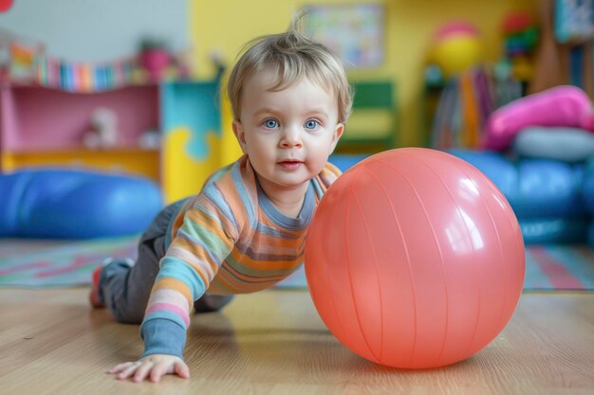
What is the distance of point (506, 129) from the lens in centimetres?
299

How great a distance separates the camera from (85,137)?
5195 millimetres

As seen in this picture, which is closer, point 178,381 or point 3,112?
point 178,381

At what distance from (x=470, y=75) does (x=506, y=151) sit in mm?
1300

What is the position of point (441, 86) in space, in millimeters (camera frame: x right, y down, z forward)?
(1127, -865, 4992)

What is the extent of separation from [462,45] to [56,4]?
324cm

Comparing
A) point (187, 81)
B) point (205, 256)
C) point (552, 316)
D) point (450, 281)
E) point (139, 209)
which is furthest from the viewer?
point (187, 81)

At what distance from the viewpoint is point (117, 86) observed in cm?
503

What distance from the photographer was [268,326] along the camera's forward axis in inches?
57.1

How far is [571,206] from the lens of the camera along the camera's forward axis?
2.70 meters

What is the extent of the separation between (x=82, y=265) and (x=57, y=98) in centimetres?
322

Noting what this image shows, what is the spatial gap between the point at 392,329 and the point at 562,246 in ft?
6.41

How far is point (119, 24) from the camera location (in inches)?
203

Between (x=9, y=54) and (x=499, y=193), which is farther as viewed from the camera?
(x=9, y=54)

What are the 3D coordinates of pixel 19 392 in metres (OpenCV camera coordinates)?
(-0.43, 0.30, 0.99)

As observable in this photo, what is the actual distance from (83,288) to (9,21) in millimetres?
3911

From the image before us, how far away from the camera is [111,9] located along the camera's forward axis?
204 inches

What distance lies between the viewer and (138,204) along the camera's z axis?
11.8 feet

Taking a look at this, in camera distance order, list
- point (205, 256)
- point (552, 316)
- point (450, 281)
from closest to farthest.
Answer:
point (450, 281) < point (205, 256) < point (552, 316)

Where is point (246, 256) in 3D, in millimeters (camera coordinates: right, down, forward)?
(-98, 114, 1239)

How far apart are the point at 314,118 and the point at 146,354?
1.62ft

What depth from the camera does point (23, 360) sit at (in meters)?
1.18

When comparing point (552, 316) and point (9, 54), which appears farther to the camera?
point (9, 54)
